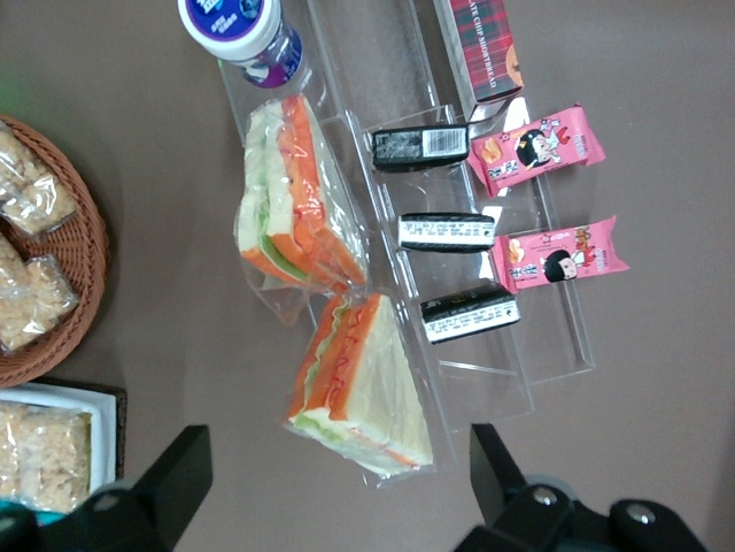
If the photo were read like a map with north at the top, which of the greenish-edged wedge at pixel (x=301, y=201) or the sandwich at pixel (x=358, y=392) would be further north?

the greenish-edged wedge

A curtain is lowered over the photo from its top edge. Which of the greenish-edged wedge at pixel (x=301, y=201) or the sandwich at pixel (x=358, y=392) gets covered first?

the greenish-edged wedge

